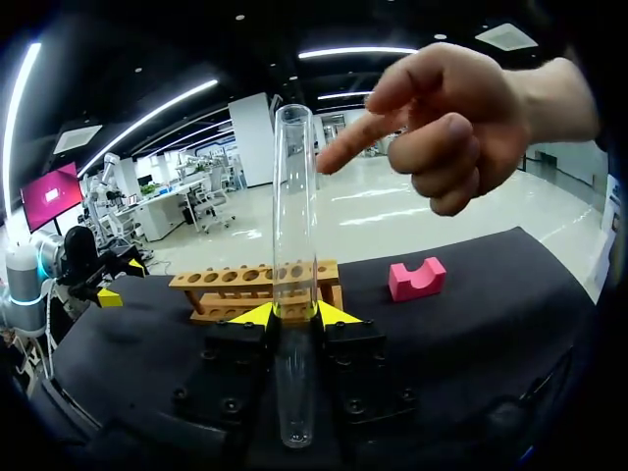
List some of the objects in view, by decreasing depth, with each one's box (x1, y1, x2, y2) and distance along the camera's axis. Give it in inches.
1. white desk: [130, 180, 202, 241], 125.7 in
2. office chair: [194, 165, 236, 233], 121.9 in
3. wooden test tube rack: [170, 260, 342, 324], 12.7 in
4. pink block: [389, 257, 446, 302], 9.7 in

